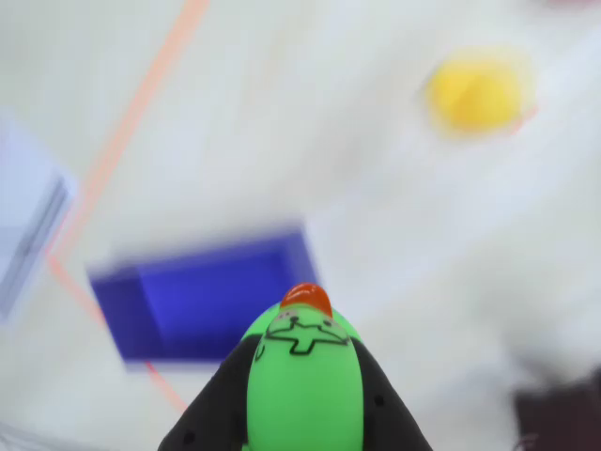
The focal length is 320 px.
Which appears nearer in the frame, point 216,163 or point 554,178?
point 554,178

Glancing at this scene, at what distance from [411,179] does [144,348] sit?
0.329m

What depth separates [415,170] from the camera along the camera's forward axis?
0.820 ft

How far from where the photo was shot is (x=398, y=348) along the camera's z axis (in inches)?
10.73

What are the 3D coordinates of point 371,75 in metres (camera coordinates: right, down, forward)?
(0.074, -0.131, 0.250)

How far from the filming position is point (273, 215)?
0.294 meters

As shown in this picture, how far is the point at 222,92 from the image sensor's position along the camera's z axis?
0.290m

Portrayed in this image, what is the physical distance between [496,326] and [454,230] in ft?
0.254

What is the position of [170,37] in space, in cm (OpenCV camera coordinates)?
(-9.3, -18.9, 29.4)

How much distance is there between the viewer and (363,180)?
0.264 metres

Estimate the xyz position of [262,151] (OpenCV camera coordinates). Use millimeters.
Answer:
(-10, -84, 288)

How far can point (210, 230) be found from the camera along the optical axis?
0.319 m

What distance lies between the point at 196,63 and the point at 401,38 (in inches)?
6.73

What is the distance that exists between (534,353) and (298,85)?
273 millimetres

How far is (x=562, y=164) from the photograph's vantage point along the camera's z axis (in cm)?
21.7

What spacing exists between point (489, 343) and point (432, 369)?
47mm

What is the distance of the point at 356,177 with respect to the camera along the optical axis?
265mm

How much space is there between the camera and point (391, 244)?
26.8 cm

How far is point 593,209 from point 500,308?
8.9cm
